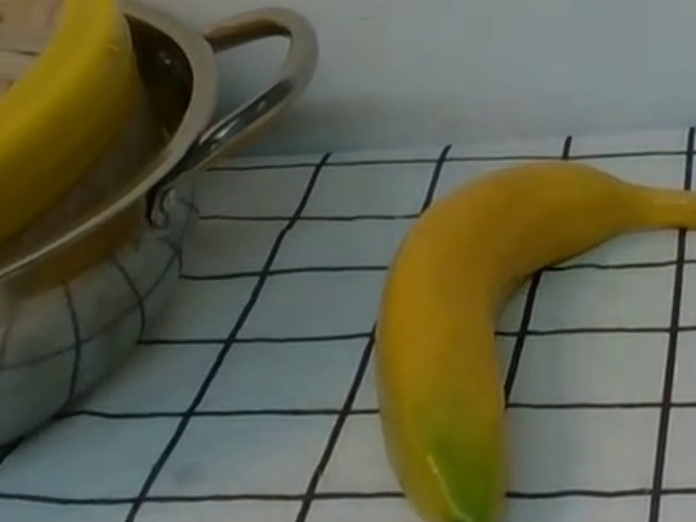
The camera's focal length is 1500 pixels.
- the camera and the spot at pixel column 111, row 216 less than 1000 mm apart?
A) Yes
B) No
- A) Yes
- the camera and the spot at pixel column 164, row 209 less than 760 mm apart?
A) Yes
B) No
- A) Yes
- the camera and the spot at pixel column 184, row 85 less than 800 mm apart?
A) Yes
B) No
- A) Yes
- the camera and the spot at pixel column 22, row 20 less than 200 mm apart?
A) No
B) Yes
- A) No
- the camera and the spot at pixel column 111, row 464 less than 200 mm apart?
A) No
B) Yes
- A) No
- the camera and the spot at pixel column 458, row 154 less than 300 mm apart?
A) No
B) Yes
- A) No
